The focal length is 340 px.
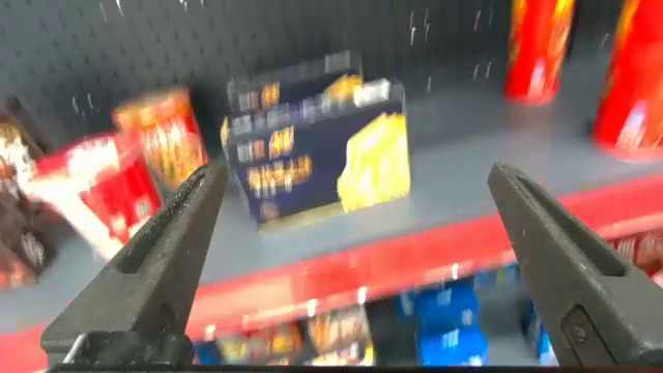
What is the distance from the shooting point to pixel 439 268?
304mm

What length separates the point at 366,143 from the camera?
0.308 meters

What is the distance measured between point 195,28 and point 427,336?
534 mm

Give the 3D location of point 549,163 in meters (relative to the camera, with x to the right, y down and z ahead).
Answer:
(0.218, -0.029, 0.344)

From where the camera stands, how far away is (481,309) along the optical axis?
2.223 ft

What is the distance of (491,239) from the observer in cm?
30.1

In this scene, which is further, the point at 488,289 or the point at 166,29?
the point at 488,289

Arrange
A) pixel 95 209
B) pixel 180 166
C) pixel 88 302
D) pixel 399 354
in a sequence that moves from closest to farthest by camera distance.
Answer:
1. pixel 88 302
2. pixel 95 209
3. pixel 180 166
4. pixel 399 354

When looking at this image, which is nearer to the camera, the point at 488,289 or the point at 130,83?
the point at 130,83

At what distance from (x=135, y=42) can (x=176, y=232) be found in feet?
1.489

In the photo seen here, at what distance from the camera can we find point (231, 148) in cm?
28.5

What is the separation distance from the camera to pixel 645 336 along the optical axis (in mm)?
66

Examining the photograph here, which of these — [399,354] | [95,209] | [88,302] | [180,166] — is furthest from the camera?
[399,354]

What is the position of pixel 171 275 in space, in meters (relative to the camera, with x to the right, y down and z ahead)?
(-0.037, 0.019, 0.082)

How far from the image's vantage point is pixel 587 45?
1.785 ft

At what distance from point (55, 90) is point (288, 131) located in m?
0.376

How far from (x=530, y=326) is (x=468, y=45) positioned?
0.479m

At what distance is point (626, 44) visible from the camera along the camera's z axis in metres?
0.301

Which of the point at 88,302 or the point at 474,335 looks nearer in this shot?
the point at 88,302

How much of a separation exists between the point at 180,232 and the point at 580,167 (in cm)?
36.9

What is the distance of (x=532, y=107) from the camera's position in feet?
1.450

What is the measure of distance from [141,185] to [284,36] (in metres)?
0.279

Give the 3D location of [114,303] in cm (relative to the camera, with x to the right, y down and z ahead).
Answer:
(-4.4, 2.2, 7.1)
